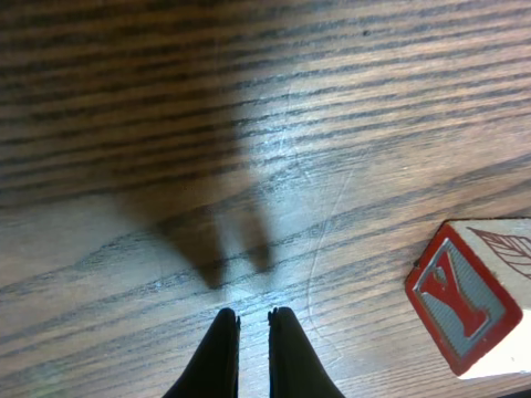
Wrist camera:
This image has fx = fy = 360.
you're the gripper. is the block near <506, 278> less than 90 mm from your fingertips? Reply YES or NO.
YES
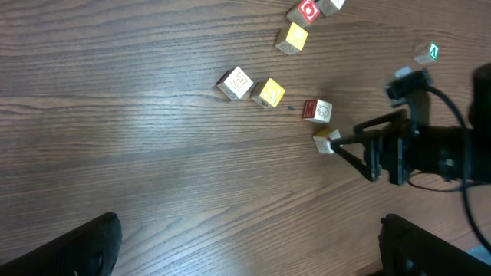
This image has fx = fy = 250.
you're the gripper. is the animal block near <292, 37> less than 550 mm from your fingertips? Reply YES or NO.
YES
